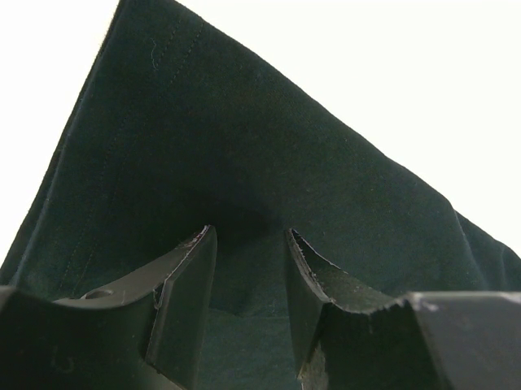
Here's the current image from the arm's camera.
Query: Find the left/right offset of the black cloth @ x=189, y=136 relative to the tips of the gripper. [millimeters] Tell me briefly.
Result: Maybe 22 mm to the left.
Query: What is the forward (approach-axis) distance from the jaw tips to the black cloth? [millimeters] Tell me briefly.
Result: 14 mm forward.
